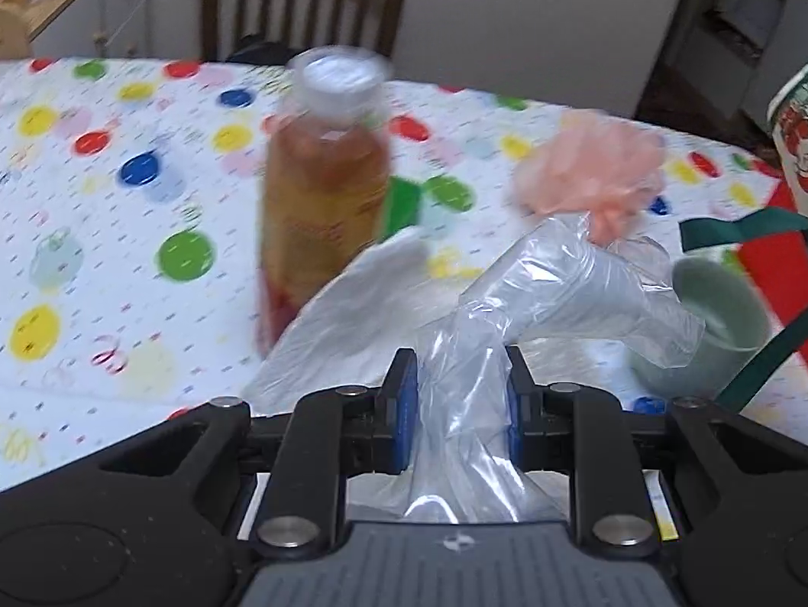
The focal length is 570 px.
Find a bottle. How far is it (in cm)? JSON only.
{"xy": [328, 149], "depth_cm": 24.0}
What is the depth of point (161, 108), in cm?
50.2
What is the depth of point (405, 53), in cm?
129.5
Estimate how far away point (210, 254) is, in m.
0.380
